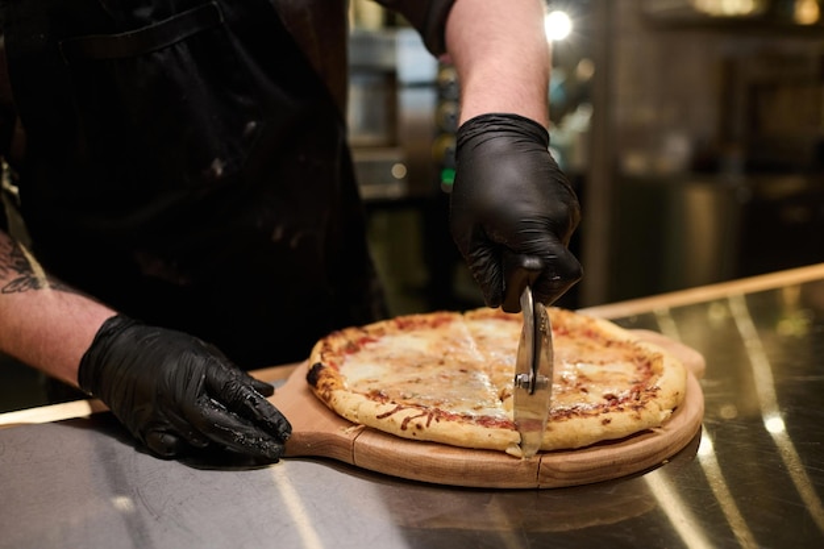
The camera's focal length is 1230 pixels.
Am I right that the black latex glove @ (180, 392) is wider than 140 mm?
Answer:
no
What's farther from the viewpoint: the pizza cutter or the pizza?
Answer:
the pizza
Estimate the physical length of the pizza from the picture.
Answer:
340 mm
